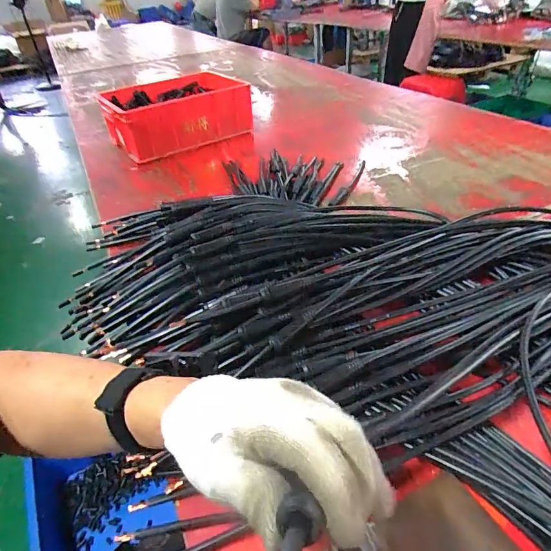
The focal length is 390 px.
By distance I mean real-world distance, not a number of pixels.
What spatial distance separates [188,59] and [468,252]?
227.1 cm

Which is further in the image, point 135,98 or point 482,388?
point 135,98

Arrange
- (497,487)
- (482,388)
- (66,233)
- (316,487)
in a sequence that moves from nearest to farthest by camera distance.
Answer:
(316,487) → (497,487) → (482,388) → (66,233)

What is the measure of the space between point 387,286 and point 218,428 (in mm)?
393

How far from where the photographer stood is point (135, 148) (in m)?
1.082

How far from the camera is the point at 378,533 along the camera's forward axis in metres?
0.355

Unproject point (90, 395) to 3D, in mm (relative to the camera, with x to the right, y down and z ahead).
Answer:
(-156, 102, 328)

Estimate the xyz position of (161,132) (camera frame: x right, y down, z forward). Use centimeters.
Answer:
(-31.6, -39.6, 107.3)

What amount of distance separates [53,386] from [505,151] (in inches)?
44.07

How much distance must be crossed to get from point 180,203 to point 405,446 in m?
0.602

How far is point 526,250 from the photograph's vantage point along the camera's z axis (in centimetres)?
63.4

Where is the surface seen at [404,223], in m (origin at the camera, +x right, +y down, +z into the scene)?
(0.232, -0.094, 0.698)

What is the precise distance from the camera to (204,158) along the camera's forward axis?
1.104 metres

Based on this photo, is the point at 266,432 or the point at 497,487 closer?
the point at 266,432

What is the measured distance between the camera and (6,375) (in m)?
0.355

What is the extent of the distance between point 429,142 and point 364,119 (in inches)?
12.83

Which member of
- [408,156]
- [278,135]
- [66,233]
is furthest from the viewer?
[66,233]

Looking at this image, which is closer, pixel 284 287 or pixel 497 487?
pixel 497 487

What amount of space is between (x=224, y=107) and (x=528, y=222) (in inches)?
34.32

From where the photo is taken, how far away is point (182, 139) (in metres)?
1.103

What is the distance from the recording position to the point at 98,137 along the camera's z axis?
1.342 metres

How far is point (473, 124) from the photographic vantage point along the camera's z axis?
1209mm

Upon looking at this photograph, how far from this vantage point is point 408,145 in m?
1.100
